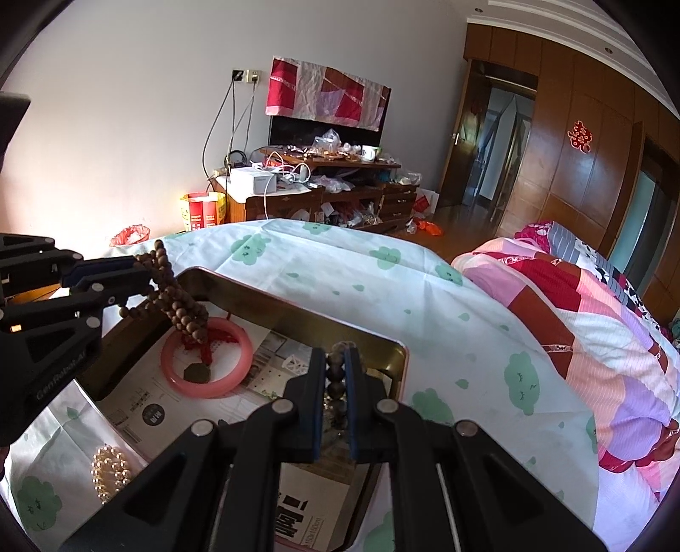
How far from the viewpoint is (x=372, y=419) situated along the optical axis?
0.07 meters

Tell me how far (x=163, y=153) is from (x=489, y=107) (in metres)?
4.33

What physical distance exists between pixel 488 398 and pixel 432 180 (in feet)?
9.91

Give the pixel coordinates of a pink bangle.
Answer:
(238, 374)

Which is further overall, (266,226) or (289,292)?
(266,226)

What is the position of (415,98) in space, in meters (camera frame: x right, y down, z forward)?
(0.757, -1.728, 1.800)

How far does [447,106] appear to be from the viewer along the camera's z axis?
2.12 m

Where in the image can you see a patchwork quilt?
(595,323)

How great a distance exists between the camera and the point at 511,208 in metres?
2.29

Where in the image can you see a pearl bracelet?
(111,469)

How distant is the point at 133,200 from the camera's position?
1055 millimetres

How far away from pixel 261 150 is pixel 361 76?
0.94m

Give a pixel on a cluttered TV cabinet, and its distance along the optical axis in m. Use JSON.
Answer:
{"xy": [323, 187], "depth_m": 1.296}

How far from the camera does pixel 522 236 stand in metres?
0.98

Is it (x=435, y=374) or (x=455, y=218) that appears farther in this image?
(x=455, y=218)

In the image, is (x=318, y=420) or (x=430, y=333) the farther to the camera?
(x=430, y=333)

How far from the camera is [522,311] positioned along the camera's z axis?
1.266ft

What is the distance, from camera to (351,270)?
0.32m

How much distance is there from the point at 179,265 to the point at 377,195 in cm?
158.0

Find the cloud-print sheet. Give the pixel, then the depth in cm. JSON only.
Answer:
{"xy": [383, 276], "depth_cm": 31.5}

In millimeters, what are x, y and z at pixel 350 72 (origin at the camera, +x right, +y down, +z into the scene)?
(133, -1497, 1336)

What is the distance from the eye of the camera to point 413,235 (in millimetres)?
2053
